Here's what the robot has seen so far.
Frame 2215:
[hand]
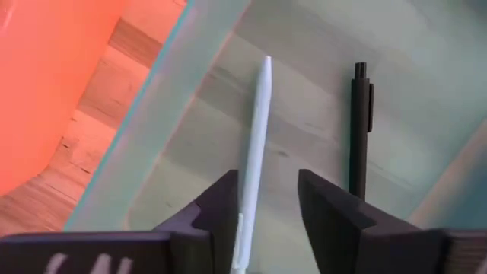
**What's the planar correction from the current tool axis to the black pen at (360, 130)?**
2.3 inches right and 0.3 inches up should do it.

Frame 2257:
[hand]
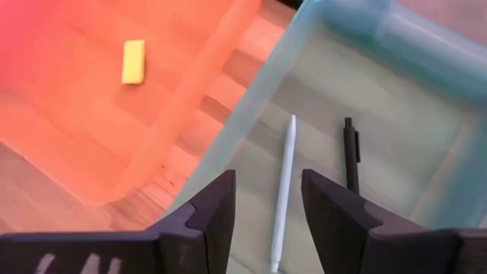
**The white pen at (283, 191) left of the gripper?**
No

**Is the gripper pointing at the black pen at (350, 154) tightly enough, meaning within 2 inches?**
No

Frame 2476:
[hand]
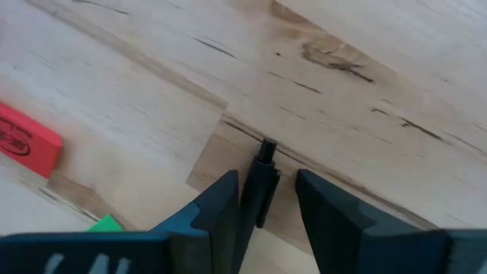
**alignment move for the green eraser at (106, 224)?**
Just 3.3 inches left and 1.1 inches down.

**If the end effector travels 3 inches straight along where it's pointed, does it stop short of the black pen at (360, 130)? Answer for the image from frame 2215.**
No

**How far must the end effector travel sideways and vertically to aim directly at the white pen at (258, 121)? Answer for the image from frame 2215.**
Shift it 0.2 inches left and 0.5 inches up.

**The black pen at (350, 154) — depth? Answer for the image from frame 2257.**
I'd say 9.0 inches.

